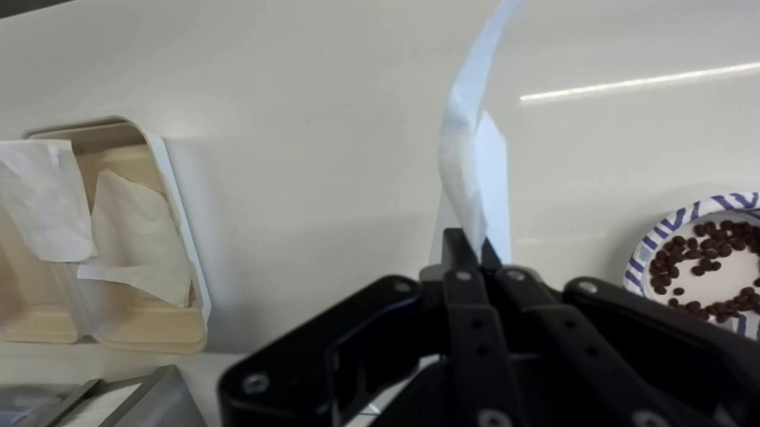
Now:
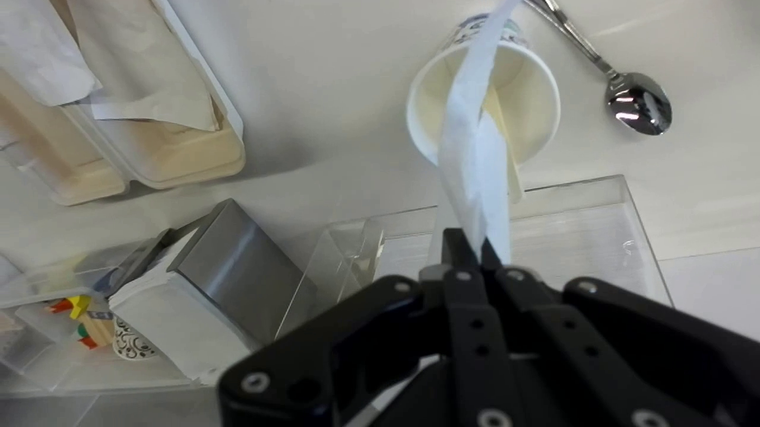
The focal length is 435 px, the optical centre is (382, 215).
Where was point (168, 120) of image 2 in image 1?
[143, 289]
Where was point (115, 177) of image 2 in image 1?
[70, 326]
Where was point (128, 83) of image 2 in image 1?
[120, 253]
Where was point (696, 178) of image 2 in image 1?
out of view
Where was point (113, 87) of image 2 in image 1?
[105, 254]
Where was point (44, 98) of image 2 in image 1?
[38, 252]
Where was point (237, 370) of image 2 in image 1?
on the gripper
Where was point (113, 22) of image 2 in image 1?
[129, 208]
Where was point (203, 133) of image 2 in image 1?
[172, 306]
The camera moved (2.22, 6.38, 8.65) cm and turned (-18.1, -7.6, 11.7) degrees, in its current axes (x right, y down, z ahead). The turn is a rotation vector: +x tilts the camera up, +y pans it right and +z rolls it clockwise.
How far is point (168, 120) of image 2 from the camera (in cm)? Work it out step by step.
In image 1: (143, 289)
Lens distortion: small
With the camera's turn undone = (143, 289) rotated by (18.1, 7.6, -11.7) degrees = (222, 189)
Shift in y = 189 − 120 = 69 px
Pixels from centre = 189 − 215 = -26 px
Depth = (focal length × move down − pixels from centre × move ahead) / shift = (435 × 6.38 − (-26) × 8.65) / 69 = (2775.3 − (-224.9)) / 69 = 3000.2 / 69 = 43.5 cm
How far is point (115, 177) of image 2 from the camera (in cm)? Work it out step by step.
In image 1: (70, 326)
Lens distortion: small
With the camera's turn undone = (70, 326) rotated by (18.1, 7.6, -11.7) degrees = (173, 232)
Shift in x = 173 − 115 = 58 px
Pixels from centre = 173 − 382 = -209 px
Depth = (focal length × move right − pixels from centre × move ahead) / shift = (435 × 2.22 − (-209) × 8.65) / 58 = (965.7 − (-1807.85)) / 58 = 2773.55 / 58 = 47.8 cm
